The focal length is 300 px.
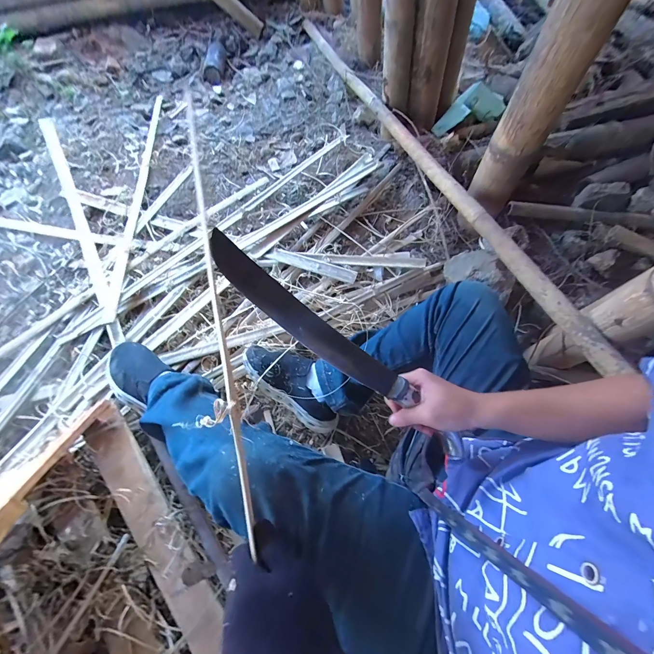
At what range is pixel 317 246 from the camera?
0.86 metres

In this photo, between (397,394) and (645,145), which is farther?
(645,145)

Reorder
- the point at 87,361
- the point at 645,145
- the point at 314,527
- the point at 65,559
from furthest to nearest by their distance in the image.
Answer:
the point at 645,145, the point at 87,361, the point at 65,559, the point at 314,527

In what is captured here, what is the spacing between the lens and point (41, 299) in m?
0.83

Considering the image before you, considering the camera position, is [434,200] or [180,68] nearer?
[434,200]

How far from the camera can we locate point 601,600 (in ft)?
0.61

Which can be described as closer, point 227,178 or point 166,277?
point 166,277

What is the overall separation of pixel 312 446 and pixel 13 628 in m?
0.62

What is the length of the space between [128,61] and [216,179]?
0.81m

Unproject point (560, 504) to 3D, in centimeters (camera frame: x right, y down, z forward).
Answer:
(21.1, 16.0, 27.0)

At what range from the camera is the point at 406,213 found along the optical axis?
92.1cm

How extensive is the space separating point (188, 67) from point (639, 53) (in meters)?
1.69

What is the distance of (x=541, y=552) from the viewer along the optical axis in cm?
23.5

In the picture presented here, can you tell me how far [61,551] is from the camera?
1.798 feet

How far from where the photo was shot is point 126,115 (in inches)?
44.81

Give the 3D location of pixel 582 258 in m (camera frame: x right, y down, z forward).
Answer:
(0.710, -0.191, 0.830)

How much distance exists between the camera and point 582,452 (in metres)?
0.29

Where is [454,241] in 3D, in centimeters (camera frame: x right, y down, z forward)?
(36.8, -24.7, 86.6)

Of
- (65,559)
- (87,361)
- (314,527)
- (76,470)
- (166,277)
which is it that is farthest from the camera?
(166,277)

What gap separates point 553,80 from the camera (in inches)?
20.86

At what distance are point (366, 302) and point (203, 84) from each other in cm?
121.6

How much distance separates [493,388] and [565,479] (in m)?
0.23

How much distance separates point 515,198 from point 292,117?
881 mm
